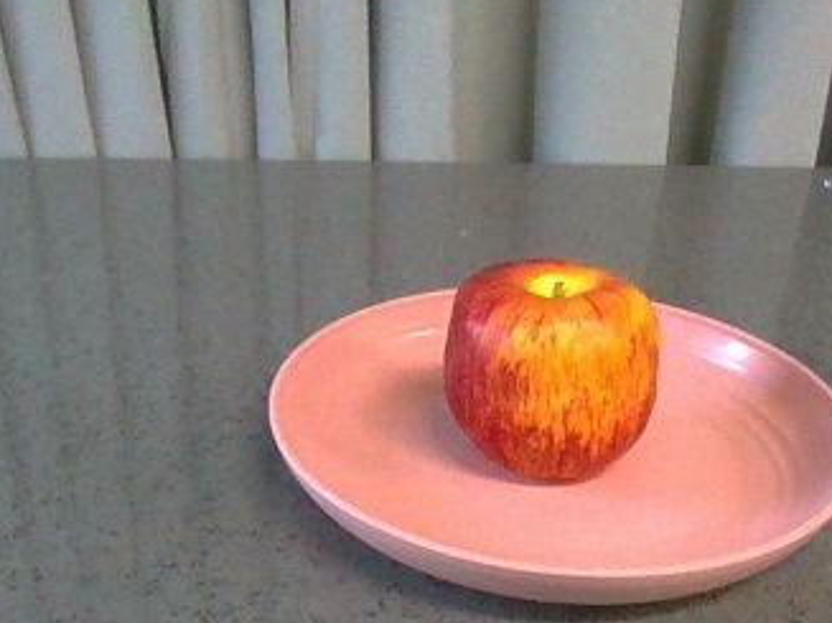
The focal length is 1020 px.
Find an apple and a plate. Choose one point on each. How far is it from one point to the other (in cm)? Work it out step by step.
Apple: pixel (550, 369), depth ~ 30.8 cm
Plate: pixel (746, 484), depth ~ 33.8 cm
Gap in the image plane ~ 7.9 cm
Depth gap = 33.8 - 30.8 = 3.0 cm
Distance = sqrt(gap in the image plane**2 + depth gap**2) = sqrt(7.9**2 + 3.0**2) = 8.5 cm
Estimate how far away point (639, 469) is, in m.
0.35
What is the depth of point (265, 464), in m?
0.36
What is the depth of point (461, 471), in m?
0.35
